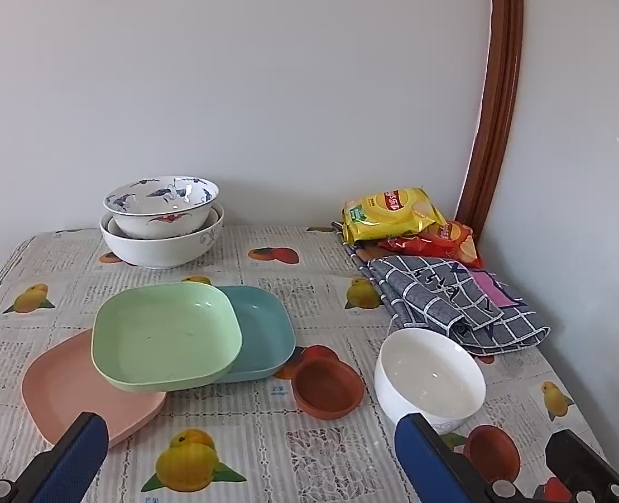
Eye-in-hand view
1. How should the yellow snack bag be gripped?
Grip it gently so the bag doesn't burst and its contents aren't crushed.
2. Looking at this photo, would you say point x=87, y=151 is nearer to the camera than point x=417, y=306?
nope
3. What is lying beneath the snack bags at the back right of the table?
It is a folded dark cloth with a pale grid pattern.
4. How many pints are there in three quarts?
Six pints.
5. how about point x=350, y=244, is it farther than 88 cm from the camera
nope
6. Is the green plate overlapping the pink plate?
Yes, the green plate lies partly over the pink one.
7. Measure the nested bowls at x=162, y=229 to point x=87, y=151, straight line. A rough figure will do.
About 27 cm apart.
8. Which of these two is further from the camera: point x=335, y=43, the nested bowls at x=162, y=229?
The more distant is point x=335, y=43.
